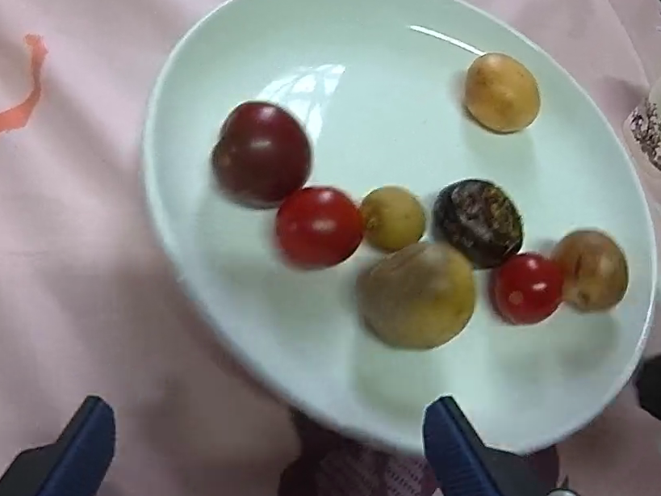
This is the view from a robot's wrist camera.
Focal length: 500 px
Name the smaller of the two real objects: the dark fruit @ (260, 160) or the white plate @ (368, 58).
The dark fruit.
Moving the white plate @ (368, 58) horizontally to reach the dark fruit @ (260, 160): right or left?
Left.
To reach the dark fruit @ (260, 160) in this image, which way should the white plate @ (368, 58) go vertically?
Down.
